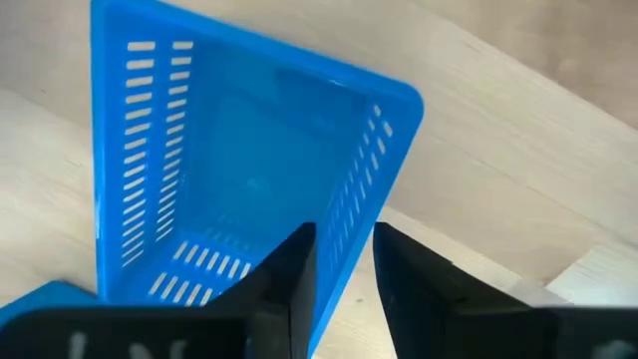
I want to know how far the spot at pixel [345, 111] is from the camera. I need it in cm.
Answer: Close to 16.1 cm.
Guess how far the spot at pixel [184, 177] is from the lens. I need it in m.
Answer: I'd say 0.187 m.
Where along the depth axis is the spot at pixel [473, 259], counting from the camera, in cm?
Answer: I'd say 19.3 cm.
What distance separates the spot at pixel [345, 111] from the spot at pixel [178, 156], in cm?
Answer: It's about 9.3 cm.
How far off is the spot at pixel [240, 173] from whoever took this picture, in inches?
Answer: The depth is 7.3 in.
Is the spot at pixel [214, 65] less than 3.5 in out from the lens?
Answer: nope
